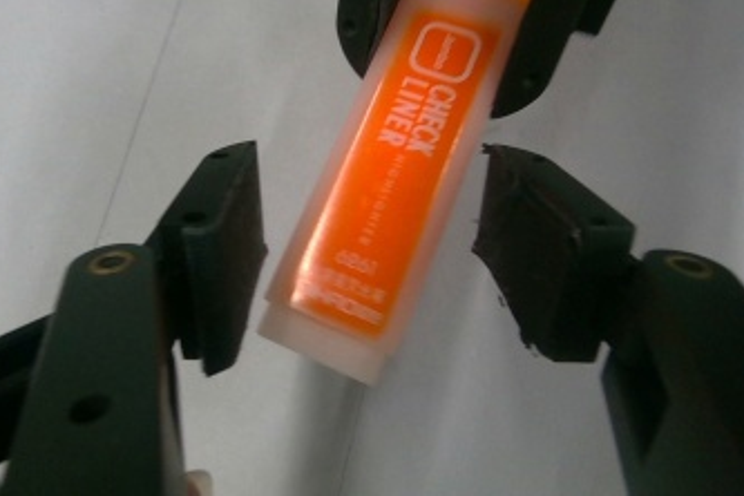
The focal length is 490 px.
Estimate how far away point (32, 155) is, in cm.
16.1
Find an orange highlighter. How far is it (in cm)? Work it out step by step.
Position in the image: (345, 291)
Edge pixels: (346, 123), (462, 176)
Apparent size = √((462 - 346)² + (176 - 123)²) = 128 px
Actual size ≈ 2.3 cm
Depth = focal length · actual size / apparent size = 490 · 2.3 / 128 = 8.8 cm
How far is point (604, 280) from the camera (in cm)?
7.5
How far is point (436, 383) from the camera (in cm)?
13.6
